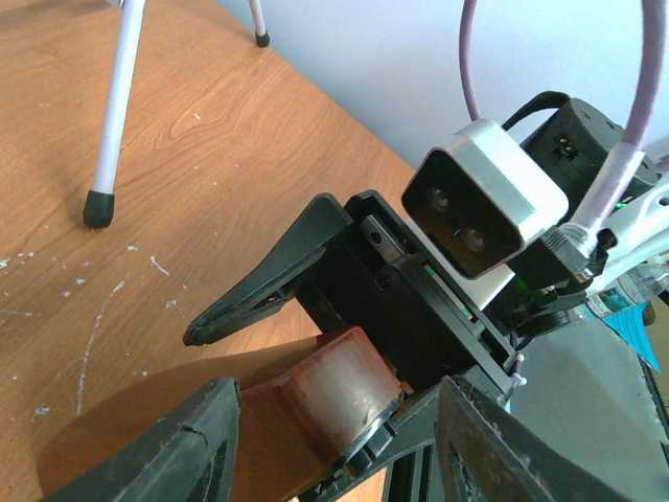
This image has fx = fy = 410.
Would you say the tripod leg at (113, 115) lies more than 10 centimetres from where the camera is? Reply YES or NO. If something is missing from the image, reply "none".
YES
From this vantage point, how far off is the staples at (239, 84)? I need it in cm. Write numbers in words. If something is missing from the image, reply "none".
none
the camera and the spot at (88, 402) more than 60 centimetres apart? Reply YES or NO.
NO
